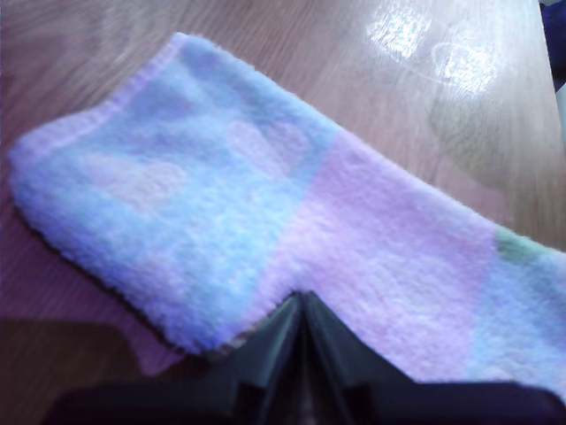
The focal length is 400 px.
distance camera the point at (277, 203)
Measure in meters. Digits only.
0.149
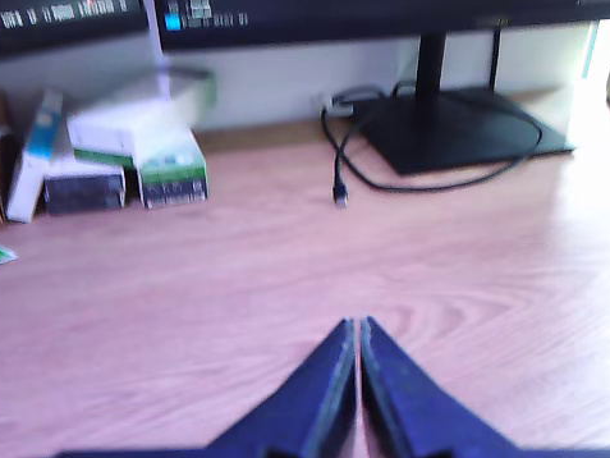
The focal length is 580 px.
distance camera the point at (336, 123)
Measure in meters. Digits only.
0.584
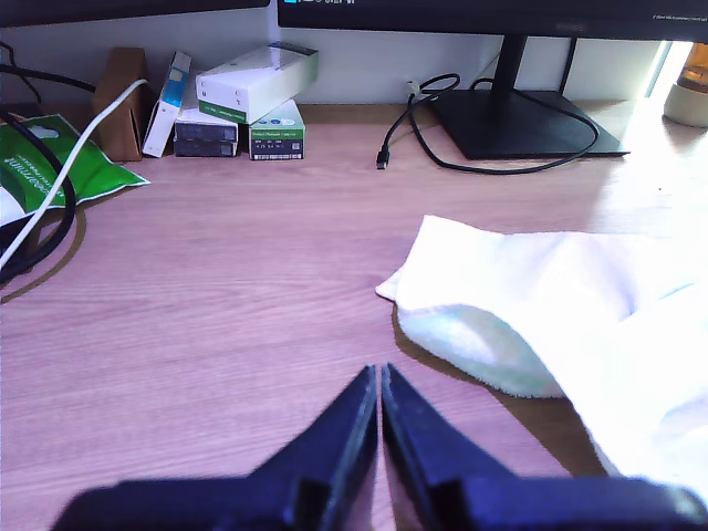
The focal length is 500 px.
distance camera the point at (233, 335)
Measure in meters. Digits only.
0.285
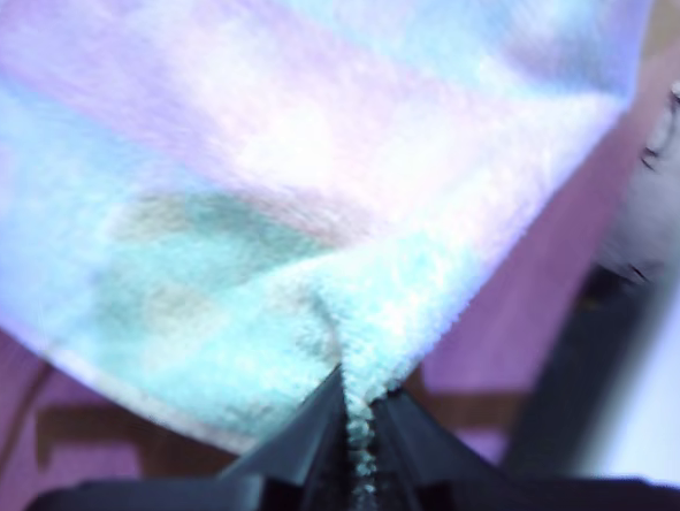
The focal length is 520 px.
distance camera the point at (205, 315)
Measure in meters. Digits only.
0.182
